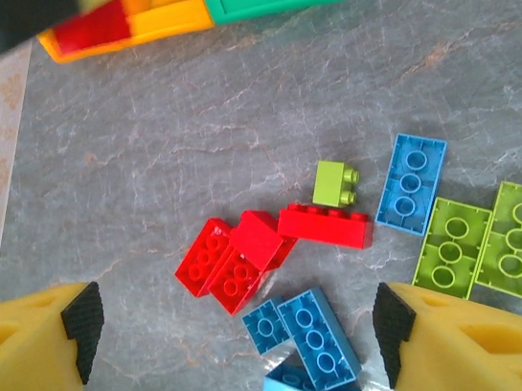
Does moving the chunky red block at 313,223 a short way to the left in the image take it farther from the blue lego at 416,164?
Yes.
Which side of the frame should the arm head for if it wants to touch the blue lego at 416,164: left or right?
Right.
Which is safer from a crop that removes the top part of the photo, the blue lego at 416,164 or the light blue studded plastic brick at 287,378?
The light blue studded plastic brick.
